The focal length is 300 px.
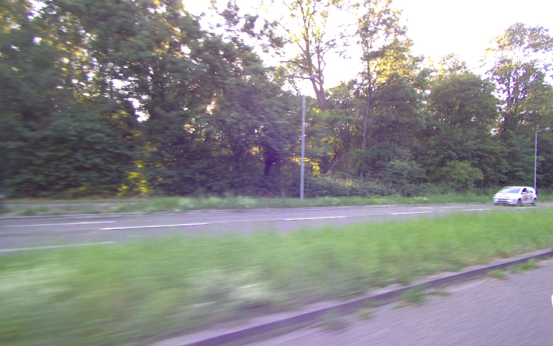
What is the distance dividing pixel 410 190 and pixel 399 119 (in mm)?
6928

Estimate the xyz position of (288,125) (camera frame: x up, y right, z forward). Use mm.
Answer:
(2922, 768, 19127)

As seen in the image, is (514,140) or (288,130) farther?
(514,140)

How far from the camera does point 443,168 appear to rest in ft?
109

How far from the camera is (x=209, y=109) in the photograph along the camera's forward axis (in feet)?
56.5

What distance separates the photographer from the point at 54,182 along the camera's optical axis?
1551 cm

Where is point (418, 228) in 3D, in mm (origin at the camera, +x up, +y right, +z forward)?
(-1078, 2876, 6001)

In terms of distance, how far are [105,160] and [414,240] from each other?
1620 centimetres

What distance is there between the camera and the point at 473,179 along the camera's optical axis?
3596cm

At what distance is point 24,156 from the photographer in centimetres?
1445

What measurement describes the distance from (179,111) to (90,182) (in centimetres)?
616

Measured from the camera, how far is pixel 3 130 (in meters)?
15.0

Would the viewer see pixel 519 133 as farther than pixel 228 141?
Yes

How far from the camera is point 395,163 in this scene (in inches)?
1114

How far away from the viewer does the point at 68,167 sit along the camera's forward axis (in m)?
14.9

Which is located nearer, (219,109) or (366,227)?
(366,227)

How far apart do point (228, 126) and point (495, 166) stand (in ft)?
115

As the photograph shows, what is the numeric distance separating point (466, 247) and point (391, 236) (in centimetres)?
137

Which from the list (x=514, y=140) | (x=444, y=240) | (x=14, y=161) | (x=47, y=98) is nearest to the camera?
(x=444, y=240)

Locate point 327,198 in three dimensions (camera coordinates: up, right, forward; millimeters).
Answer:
(-1495, 3124, 17963)

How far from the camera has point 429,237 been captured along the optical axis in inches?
222

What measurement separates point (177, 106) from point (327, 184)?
42.3ft

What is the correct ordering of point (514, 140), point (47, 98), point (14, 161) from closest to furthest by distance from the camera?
point (14, 161)
point (47, 98)
point (514, 140)
